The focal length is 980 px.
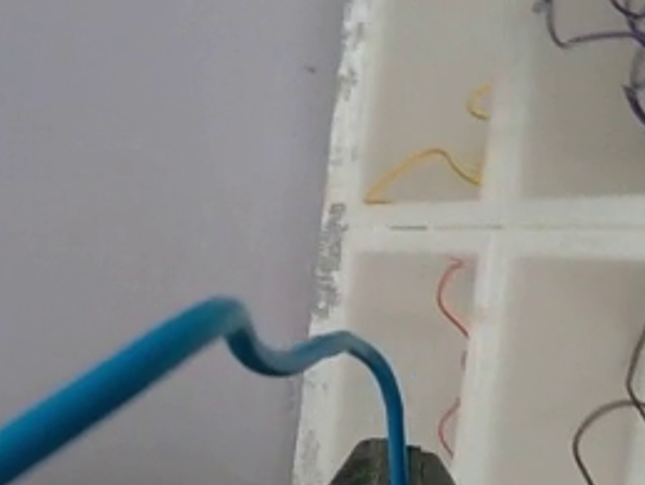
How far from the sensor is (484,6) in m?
0.51

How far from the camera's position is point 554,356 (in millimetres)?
381

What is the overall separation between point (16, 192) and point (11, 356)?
0.10 metres

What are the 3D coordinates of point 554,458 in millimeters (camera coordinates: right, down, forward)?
(94, 87, 382)

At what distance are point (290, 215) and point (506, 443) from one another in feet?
1.13

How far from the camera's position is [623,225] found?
12.65 inches

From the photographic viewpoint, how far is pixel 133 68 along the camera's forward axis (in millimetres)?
641

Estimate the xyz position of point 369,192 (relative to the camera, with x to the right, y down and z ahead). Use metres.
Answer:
(0.024, -0.023, 0.481)

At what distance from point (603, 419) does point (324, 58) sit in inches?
15.09

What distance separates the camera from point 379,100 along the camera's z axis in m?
0.48

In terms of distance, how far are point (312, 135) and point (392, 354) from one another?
25.0 centimetres

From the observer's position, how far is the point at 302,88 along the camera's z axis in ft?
2.28

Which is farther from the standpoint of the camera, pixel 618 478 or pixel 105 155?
pixel 105 155

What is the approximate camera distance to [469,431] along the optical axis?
378 mm

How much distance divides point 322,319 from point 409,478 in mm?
545

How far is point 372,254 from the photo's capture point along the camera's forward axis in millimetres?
469

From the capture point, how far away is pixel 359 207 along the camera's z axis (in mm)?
478

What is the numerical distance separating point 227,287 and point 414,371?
20.8 centimetres

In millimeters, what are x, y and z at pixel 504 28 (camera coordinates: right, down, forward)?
(73, -84, 393)
